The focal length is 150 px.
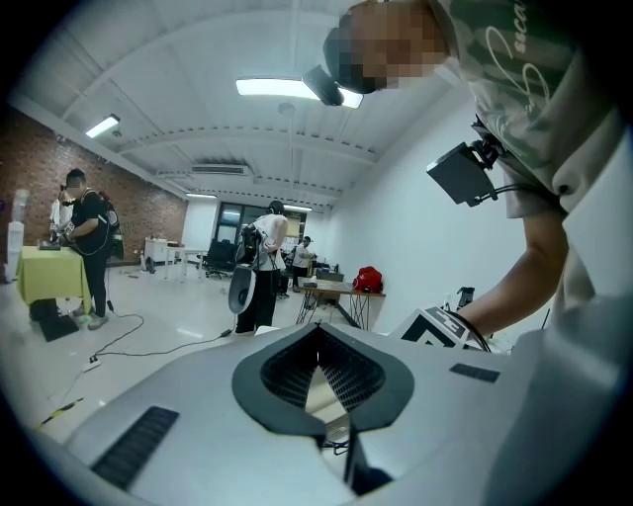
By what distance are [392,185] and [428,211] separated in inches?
32.79

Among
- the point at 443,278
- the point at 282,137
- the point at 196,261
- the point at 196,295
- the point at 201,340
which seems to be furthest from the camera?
the point at 196,261

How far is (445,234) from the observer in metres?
0.957

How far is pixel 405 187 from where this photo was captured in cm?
151.8

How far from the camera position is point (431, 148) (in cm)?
108.5

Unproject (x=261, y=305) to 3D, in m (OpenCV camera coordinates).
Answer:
(-0.539, 0.558, 1.433)

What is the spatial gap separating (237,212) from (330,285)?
14.007 feet

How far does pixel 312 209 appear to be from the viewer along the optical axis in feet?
15.818

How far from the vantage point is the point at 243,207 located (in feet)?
15.106

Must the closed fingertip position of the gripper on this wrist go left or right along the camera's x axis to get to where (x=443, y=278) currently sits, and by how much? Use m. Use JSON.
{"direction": "right", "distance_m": 0.976}

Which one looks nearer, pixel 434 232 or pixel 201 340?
pixel 434 232

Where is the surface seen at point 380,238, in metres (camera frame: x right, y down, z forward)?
(0.911, -0.177, 1.963)

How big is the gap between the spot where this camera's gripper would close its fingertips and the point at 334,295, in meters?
3.246

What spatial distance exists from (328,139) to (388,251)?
200.4 cm

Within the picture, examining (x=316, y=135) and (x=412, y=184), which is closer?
(x=412, y=184)

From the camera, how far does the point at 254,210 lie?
15.288 ft

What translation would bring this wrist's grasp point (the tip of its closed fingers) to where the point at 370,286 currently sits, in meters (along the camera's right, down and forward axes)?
(0.651, 0.356, 1.563)

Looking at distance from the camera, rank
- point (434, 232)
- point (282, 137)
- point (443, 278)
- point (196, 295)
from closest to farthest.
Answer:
1. point (443, 278)
2. point (434, 232)
3. point (282, 137)
4. point (196, 295)

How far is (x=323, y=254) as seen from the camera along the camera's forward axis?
5008 mm

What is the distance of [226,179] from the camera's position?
341.8cm

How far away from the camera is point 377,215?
6.966 feet

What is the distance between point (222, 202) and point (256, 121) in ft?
11.510

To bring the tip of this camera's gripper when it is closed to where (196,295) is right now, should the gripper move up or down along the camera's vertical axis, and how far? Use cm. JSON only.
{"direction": "down", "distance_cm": 78.9}

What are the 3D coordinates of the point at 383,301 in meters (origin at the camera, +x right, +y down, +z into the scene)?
(0.821, 0.604, 1.642)

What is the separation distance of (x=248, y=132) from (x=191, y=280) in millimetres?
3562

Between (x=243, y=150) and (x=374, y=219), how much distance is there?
2854mm
